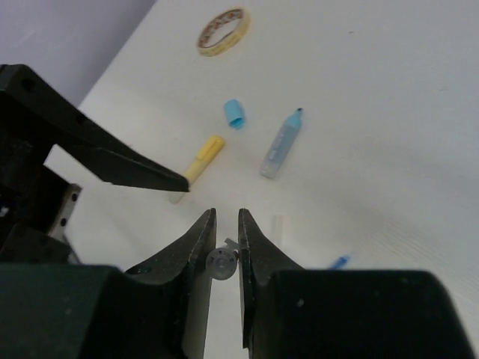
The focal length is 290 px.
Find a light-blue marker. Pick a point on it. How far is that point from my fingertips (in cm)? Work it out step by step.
Where the fingertips would meet: at (227, 216), depth ≈ 14.9 cm
Light-blue marker: at (278, 151), depth ≈ 38.0 cm
Forward = object depth - fingertip depth = 38.0 - 14.9 = 23.1 cm
Right of the fingertips ≈ 5.7 cm
Down from the fingertips ≈ -5.9 cm
Distance = √(forward² + right² + down²) = √(23.1² + 5.7² + (-5.9)²) = 24.5 cm
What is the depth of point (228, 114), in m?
0.436
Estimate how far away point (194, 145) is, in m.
0.470
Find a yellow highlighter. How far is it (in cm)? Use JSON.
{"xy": [212, 147], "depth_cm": 43.4}
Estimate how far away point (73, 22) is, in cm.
63.6
